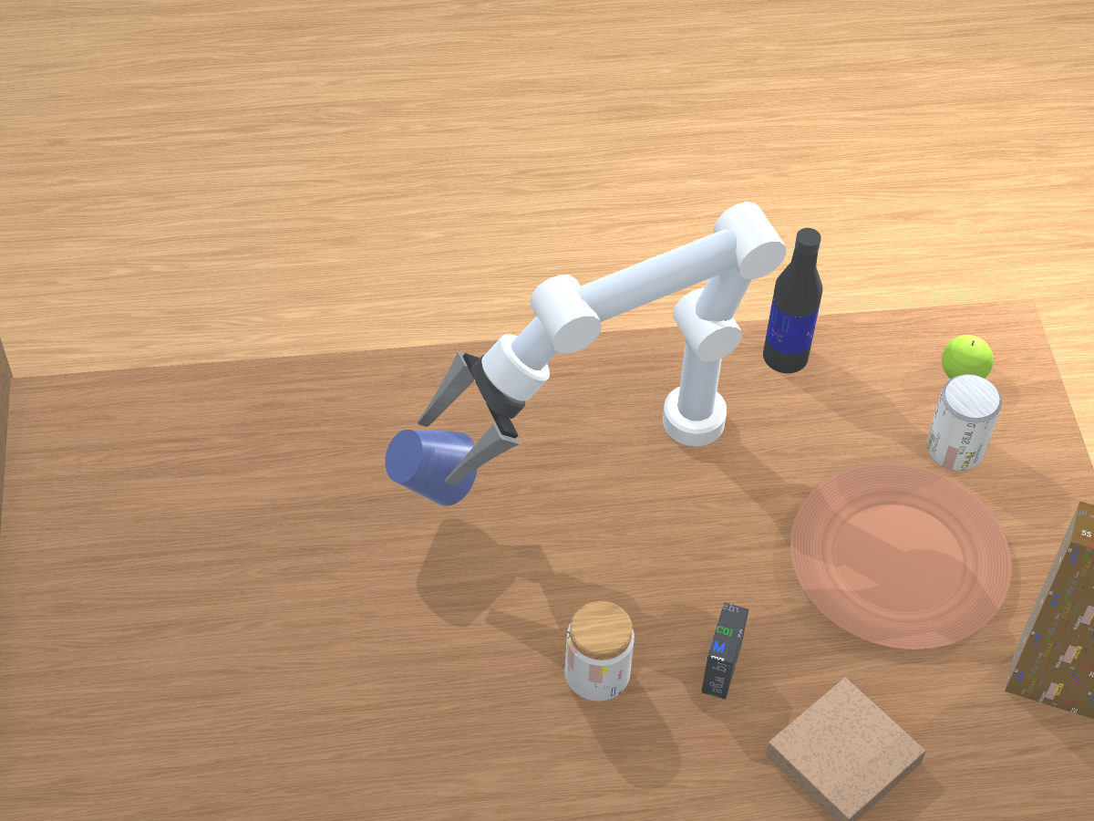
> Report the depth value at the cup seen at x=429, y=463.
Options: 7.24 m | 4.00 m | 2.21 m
2.21 m
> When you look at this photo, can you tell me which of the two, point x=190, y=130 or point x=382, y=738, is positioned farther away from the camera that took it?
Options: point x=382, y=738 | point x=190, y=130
point x=190, y=130
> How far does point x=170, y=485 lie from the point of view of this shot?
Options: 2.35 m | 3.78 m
2.35 m
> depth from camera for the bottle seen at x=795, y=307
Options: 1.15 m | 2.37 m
2.37 m
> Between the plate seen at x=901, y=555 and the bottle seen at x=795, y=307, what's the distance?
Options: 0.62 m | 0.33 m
0.33 m
